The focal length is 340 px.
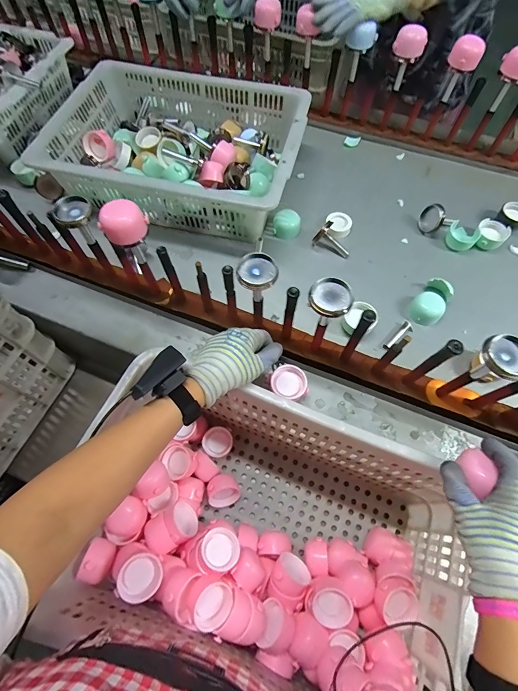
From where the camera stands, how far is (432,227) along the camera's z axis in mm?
707

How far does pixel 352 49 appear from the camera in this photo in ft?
2.29

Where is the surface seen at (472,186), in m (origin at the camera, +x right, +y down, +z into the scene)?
(0.488, -0.364, 0.776)

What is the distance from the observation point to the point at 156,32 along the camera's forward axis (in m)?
0.87

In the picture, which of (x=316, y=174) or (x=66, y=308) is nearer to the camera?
(x=66, y=308)

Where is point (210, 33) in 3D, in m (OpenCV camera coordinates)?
(-0.118, -0.753, 0.819)

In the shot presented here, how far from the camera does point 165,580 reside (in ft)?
1.57

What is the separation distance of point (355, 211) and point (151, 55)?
72.0 cm

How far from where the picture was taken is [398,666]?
0.46 m

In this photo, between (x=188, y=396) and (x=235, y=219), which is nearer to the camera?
(x=188, y=396)

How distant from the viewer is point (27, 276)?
0.67 metres

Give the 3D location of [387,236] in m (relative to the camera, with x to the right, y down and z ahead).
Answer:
(0.275, -0.234, 0.727)

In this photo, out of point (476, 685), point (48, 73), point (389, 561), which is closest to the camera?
point (476, 685)

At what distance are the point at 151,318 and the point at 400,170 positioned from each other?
0.68 metres

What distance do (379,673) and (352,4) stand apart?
112.0 centimetres

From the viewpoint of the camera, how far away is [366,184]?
2.597 ft

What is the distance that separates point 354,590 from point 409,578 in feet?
0.31

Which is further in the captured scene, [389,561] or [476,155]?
[476,155]

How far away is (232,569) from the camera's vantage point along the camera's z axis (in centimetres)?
50.4

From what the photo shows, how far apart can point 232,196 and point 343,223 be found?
0.840 ft

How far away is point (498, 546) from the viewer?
0.33m

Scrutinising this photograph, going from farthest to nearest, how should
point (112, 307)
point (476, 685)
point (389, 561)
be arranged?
1. point (112, 307)
2. point (389, 561)
3. point (476, 685)

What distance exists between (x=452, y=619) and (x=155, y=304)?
642mm
